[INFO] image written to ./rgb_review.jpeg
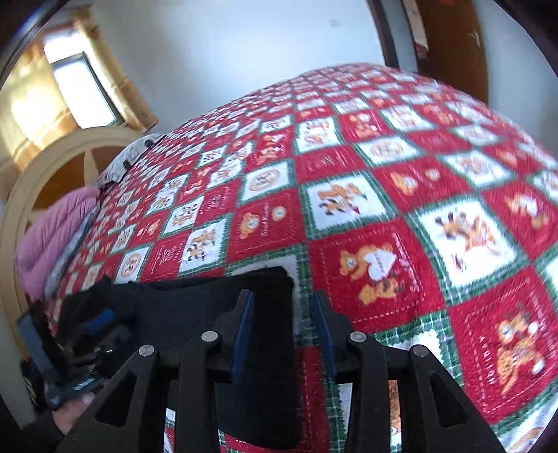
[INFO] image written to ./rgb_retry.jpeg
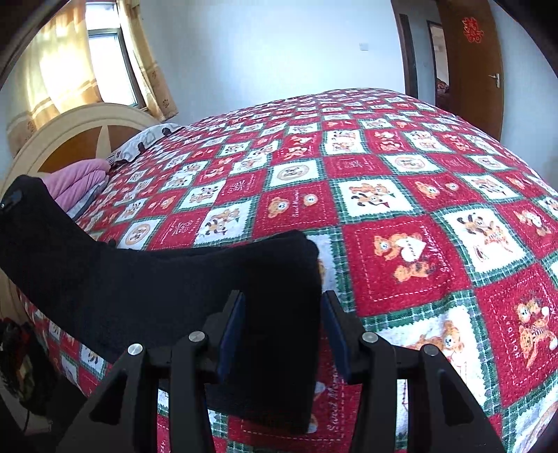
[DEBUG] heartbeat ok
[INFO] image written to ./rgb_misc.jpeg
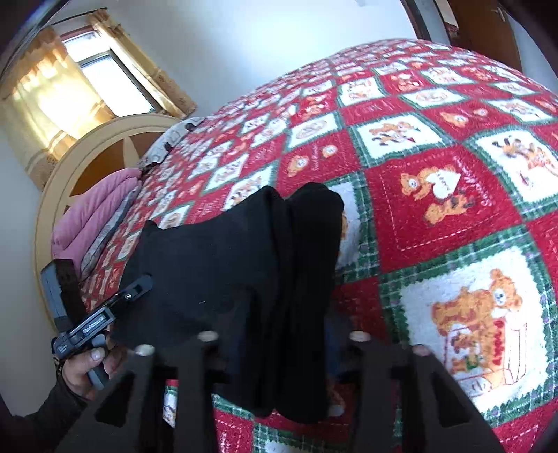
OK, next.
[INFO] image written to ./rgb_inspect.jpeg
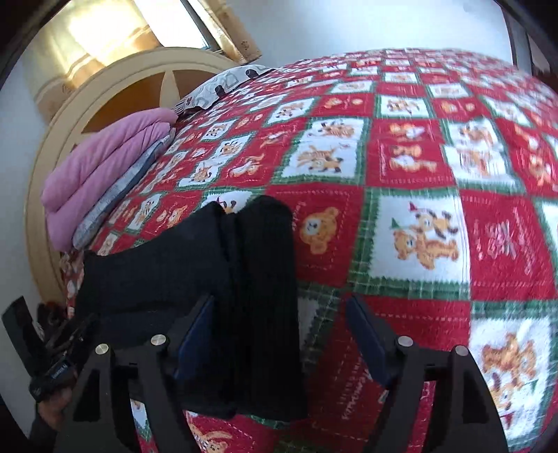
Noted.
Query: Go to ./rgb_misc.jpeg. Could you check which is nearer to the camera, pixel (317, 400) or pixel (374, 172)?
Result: Pixel (317, 400)
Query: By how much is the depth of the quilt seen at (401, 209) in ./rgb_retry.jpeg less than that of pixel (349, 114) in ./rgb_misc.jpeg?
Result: 5.8 cm
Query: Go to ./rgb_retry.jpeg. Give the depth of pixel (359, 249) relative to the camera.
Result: 17.9 cm
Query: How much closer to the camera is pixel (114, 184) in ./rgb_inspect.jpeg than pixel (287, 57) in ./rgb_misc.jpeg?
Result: 111.6 cm
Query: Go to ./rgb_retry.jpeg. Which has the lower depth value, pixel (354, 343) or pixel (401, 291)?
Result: Pixel (354, 343)
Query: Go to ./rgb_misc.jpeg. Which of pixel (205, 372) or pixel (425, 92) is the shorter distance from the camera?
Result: Pixel (205, 372)
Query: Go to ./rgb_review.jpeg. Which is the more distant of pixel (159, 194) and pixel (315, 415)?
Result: Pixel (159, 194)
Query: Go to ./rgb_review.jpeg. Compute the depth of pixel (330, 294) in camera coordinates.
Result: 16.5 cm
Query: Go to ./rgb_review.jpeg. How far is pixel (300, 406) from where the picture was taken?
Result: 11.9 cm
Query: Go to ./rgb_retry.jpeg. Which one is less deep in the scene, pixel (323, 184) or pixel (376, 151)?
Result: Pixel (323, 184)
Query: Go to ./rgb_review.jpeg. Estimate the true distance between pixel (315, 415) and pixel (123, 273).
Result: 37.2 cm
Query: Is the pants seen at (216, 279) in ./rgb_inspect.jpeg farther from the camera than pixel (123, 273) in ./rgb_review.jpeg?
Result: No
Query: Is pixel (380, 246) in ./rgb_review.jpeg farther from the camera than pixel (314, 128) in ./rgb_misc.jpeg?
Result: No
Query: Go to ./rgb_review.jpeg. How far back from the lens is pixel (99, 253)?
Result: 42.4 cm
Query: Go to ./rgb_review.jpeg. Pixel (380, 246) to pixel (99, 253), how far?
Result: 63.0 cm
